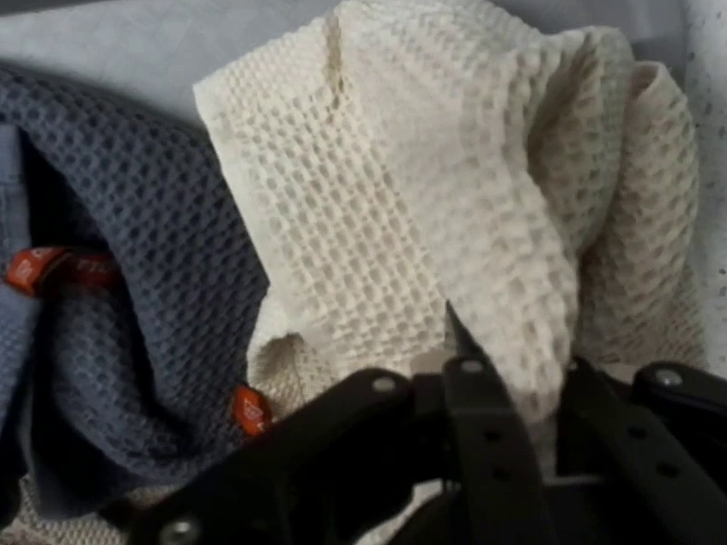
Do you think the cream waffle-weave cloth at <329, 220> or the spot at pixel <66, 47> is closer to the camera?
cream waffle-weave cloth at <329, 220>
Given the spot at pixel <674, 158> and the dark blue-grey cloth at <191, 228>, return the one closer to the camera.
spot at pixel <674, 158>
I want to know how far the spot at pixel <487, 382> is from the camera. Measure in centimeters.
11.8
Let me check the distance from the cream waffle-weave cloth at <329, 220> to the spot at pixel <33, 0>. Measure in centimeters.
12.0
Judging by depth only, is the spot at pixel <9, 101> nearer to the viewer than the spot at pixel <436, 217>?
no
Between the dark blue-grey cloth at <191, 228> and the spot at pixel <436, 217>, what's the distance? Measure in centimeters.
8.5
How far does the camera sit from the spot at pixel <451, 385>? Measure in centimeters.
11.5
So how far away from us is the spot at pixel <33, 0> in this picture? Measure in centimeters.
19.2
